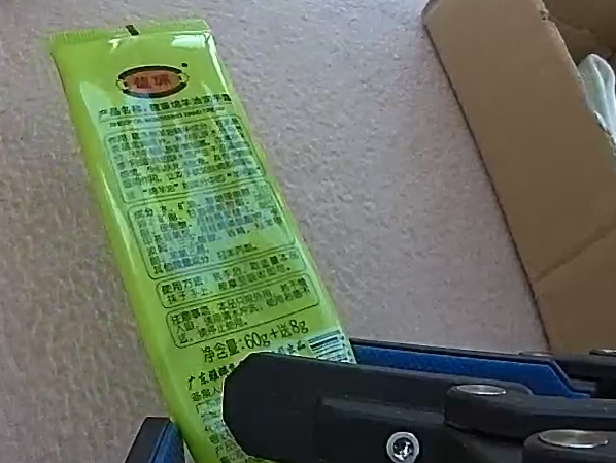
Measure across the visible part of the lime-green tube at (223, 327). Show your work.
Real size ≈ 4.1 cm
Edges: (146, 359), (325, 287)
Size in the image = √((325 − 146)² + (359 − 287)²) = 193 px
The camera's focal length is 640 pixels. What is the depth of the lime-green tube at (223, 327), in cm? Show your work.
Distance = focal length × real size ÷ size in the image = 640 × 4.1 ÷ 193 = 13.6 cm
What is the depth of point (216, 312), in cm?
12.7
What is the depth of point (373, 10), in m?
0.28
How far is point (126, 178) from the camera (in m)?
0.13
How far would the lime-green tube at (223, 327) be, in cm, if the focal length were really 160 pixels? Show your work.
Distance = focal length × real size ÷ size in the image = 160 × 4.1 ÷ 193 = 3.4 cm
